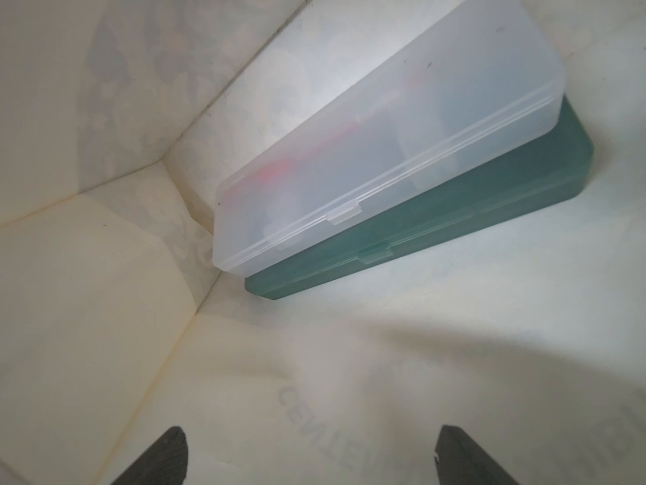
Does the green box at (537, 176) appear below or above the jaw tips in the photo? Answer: above
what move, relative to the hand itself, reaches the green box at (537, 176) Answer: 93 mm right, 62 mm up and 66 mm forward
